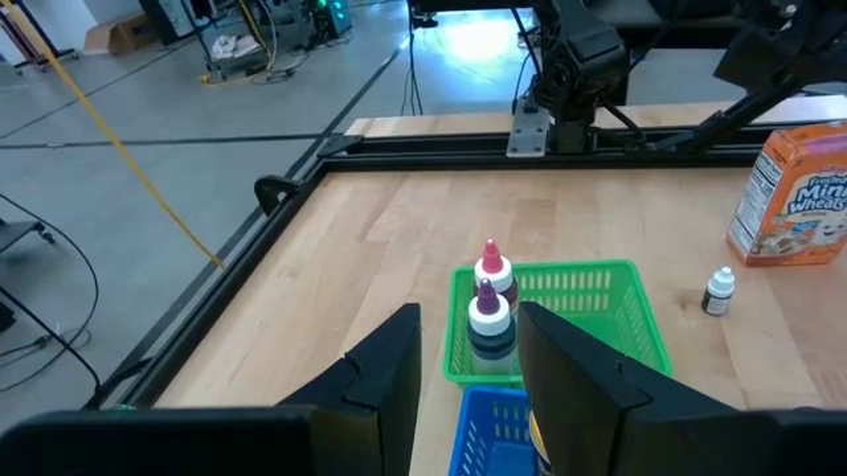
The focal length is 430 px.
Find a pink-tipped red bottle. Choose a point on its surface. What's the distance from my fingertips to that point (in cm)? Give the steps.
Where the fingertips would meet: pixel (466, 317), depth: about 11.0 cm
Pink-tipped red bottle: pixel (492, 269), depth: about 29.9 cm
Ahead = object depth - fingertip depth = 29.9 - 11.0 = 18.9 cm
Right of the fingertips: about 3.6 cm
Down from the fingertips: about 0.0 cm
Straight-line distance = sqrt(ahead^2 + right^2 + down^2) = sqrt(18.9^2 + 3.6^2 + 0.0^2) = 19.2 cm
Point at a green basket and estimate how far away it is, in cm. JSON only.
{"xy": [589, 291], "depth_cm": 36.8}
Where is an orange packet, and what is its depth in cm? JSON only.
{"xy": [789, 220], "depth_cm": 35.4}
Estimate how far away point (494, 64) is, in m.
3.154
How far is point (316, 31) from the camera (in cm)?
439.9
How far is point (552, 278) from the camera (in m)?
0.366
